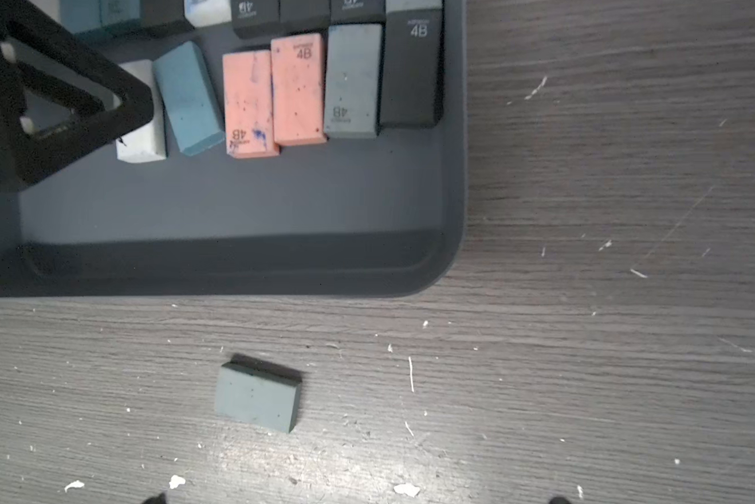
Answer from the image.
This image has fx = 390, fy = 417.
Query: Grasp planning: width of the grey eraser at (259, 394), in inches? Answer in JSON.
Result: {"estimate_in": 1.1}
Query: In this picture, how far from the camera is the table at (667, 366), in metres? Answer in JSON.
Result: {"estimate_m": 0.169}
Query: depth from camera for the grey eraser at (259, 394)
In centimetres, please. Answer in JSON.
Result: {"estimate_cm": 20.6}
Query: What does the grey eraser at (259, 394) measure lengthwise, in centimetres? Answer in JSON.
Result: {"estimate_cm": 4.6}
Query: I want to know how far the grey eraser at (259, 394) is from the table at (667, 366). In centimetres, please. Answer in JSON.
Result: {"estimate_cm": 19.4}
